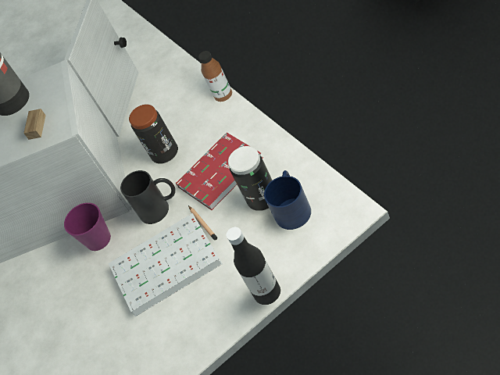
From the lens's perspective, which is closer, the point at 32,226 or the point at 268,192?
the point at 268,192

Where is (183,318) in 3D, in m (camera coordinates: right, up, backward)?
(-0.142, -0.281, -1.895)

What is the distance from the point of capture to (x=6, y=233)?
2073 mm

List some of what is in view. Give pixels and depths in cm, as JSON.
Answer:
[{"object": "book", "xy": [164, 264], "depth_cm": 196.6}, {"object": "mug", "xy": [285, 195], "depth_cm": 198.1}]

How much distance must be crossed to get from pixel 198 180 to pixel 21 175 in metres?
0.41

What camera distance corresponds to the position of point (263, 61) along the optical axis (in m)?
3.67

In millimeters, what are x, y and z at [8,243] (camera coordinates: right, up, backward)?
(-575, -133, -2101)

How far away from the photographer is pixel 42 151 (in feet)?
6.26

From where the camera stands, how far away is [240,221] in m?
2.00

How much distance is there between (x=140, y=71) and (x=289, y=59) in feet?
4.33

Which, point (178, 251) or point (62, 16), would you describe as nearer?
point (178, 251)

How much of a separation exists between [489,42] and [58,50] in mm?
1672

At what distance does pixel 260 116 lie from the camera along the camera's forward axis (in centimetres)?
217.7

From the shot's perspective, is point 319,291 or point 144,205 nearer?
point 144,205

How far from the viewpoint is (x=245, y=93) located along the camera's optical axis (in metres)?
3.59

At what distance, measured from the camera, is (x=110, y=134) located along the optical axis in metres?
2.22

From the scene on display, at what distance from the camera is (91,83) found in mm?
2156

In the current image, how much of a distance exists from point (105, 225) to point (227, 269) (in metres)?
0.33
